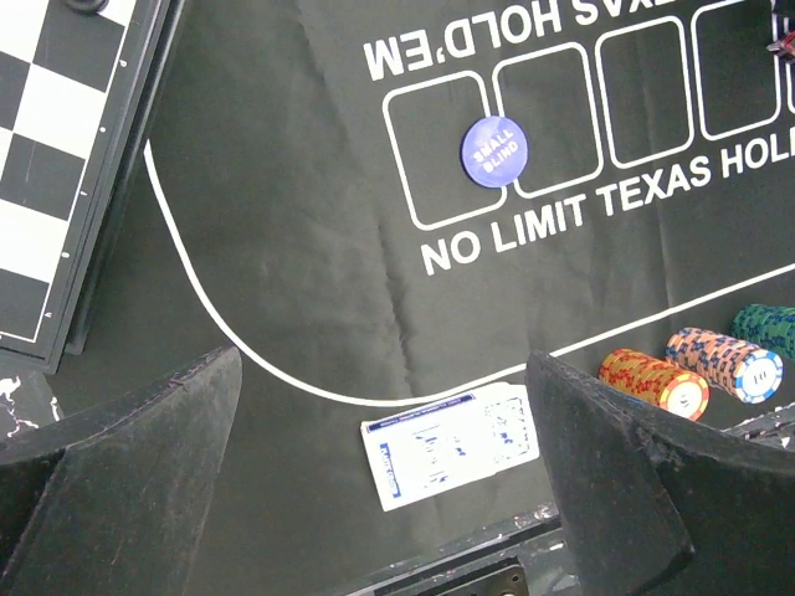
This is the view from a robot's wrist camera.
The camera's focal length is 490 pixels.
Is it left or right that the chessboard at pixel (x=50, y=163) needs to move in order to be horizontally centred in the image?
right
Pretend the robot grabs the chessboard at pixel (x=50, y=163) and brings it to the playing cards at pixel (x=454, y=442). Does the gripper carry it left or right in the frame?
right
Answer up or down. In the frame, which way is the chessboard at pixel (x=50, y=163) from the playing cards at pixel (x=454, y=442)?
up
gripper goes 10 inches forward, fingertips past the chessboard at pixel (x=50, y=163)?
yes
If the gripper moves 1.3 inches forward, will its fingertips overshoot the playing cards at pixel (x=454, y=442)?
no
